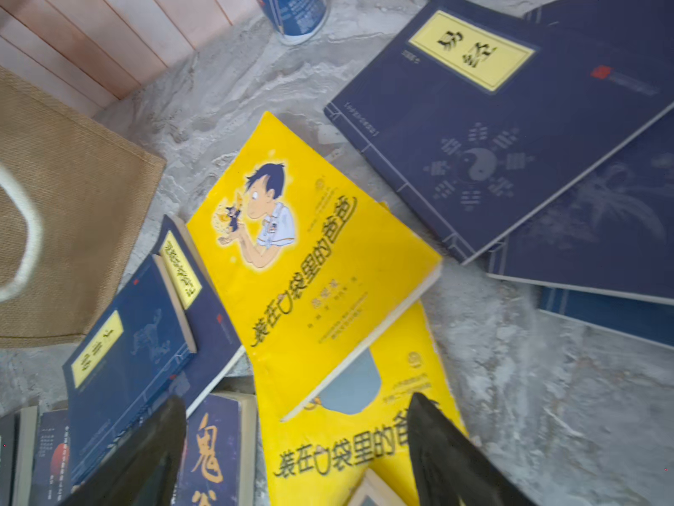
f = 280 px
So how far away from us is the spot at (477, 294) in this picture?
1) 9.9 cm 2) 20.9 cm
2
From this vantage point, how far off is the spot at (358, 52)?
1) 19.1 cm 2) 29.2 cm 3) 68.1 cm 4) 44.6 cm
2
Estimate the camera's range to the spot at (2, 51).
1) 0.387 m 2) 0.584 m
1
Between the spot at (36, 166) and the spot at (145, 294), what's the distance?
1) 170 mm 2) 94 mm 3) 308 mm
1
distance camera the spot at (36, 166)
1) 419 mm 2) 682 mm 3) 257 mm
3
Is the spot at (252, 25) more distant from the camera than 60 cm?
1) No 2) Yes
1
